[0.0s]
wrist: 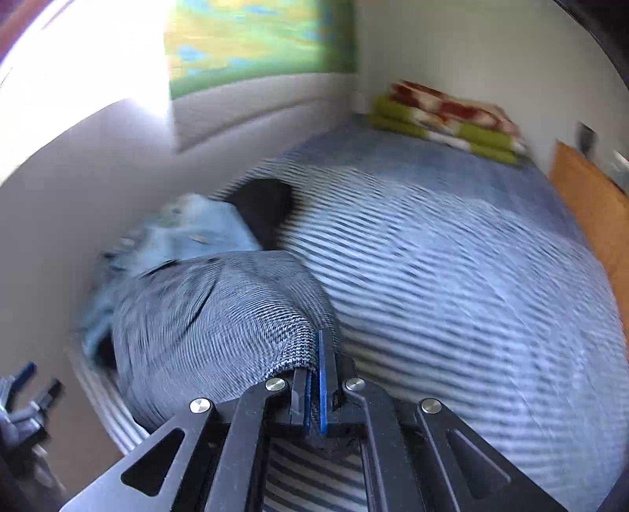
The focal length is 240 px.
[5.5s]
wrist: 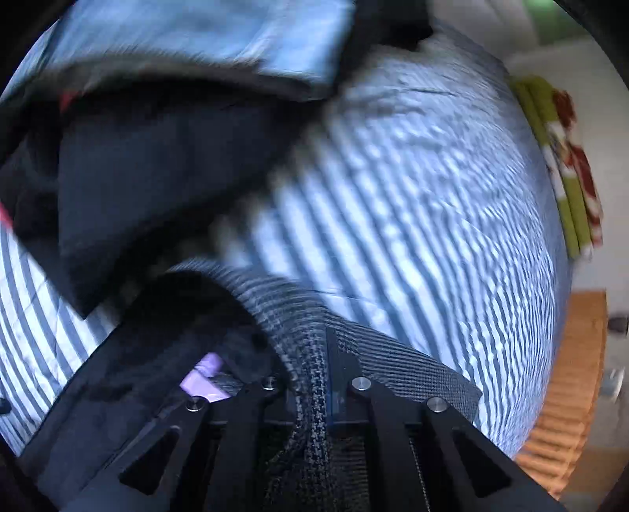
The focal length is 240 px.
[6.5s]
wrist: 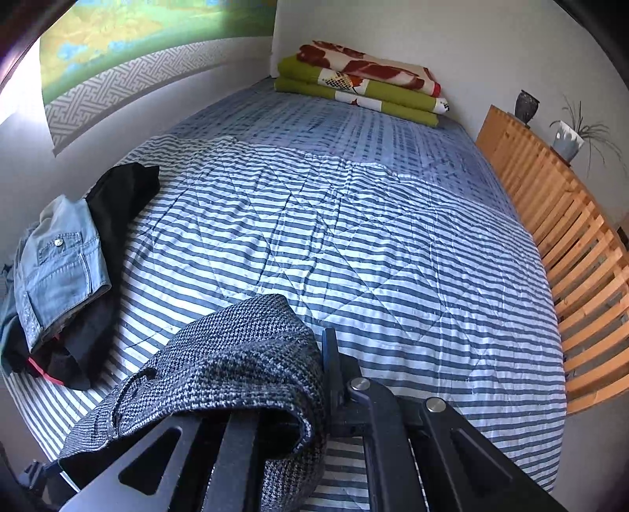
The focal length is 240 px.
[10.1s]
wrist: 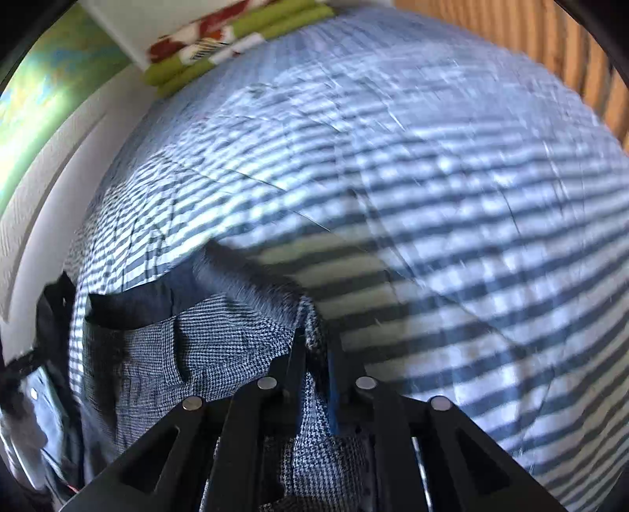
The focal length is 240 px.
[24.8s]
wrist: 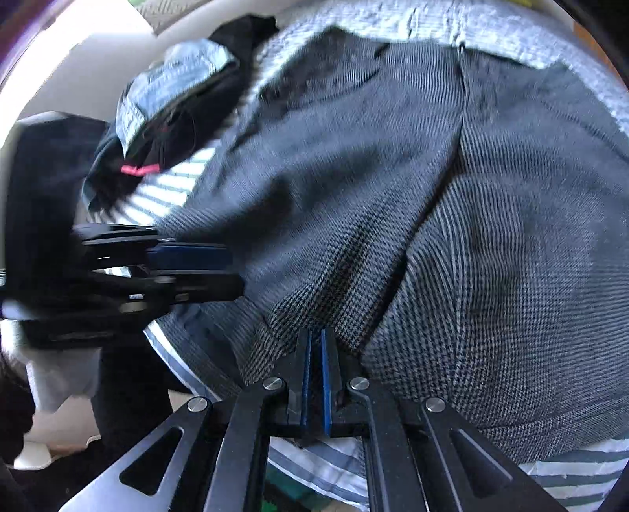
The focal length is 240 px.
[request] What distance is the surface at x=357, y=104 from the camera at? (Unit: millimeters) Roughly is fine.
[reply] I'd say 175 millimeters.
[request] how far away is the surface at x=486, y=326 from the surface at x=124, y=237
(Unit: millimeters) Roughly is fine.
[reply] They're about 193 millimeters apart.
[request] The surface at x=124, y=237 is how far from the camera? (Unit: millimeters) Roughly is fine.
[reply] Looks like 106 millimeters.
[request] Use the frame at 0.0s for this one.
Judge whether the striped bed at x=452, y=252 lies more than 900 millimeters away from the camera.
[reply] no
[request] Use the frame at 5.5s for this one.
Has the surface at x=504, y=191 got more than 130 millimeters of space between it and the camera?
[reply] yes
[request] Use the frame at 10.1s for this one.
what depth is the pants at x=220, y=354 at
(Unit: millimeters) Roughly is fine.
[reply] Somewhere near 164 millimeters.
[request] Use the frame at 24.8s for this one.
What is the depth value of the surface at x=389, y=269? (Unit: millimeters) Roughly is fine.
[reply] It's 106 millimeters away.
